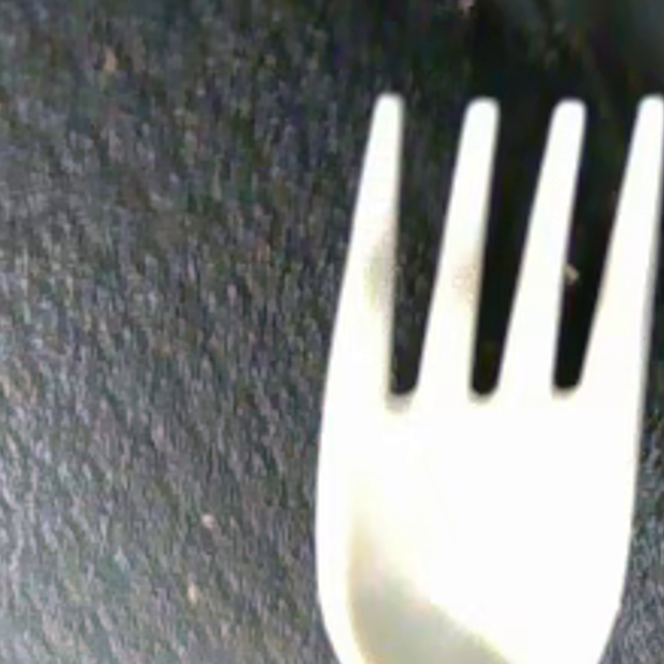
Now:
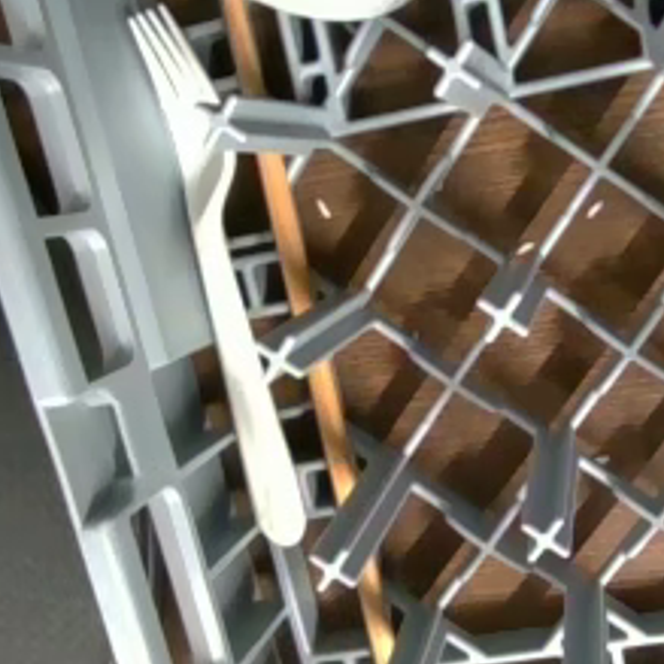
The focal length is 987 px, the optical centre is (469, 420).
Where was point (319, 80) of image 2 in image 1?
out of view
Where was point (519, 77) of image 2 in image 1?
out of view
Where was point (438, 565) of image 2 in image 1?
out of view
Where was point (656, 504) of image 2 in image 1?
out of view
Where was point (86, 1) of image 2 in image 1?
out of view
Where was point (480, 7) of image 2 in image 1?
out of view
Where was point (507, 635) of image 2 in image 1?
out of view
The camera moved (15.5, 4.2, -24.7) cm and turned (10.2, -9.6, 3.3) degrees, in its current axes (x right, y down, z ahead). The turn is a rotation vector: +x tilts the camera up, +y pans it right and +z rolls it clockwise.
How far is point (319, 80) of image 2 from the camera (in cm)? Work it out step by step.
Same point in image 1: out of view, so can't triangulate
Depth by eye ≈ 28.7 cm
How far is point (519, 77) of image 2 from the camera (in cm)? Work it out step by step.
Same point in image 1: out of view, so can't triangulate
Depth by eye ≈ 28.3 cm
